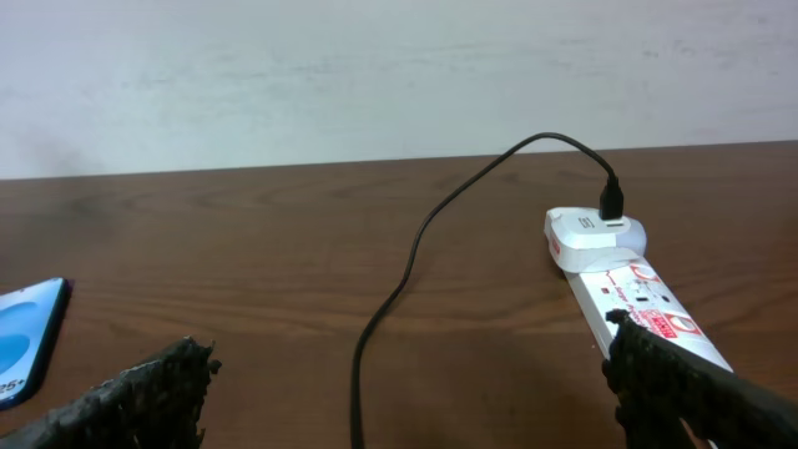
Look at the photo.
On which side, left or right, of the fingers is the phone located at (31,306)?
Left
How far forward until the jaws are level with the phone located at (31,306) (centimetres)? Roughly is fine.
~23 centimetres
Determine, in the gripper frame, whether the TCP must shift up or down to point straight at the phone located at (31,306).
Down
